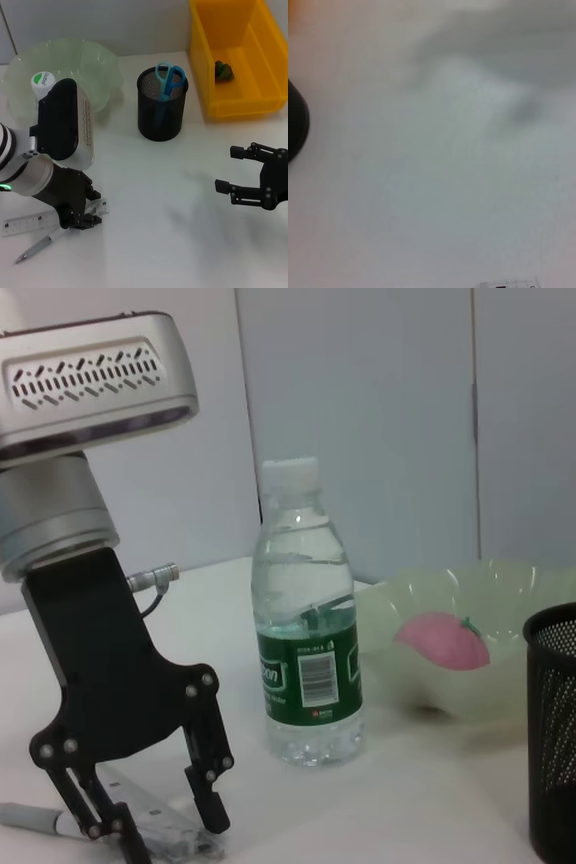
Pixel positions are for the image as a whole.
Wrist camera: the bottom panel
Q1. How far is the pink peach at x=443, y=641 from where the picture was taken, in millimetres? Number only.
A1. 458

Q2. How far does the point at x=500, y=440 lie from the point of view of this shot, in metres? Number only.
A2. 0.594

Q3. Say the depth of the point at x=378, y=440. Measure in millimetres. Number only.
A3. 731

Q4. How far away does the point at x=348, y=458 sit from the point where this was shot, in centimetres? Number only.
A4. 78.3

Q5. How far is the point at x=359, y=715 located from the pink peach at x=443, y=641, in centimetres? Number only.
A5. 7.6

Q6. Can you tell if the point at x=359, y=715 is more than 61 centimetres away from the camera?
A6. No.

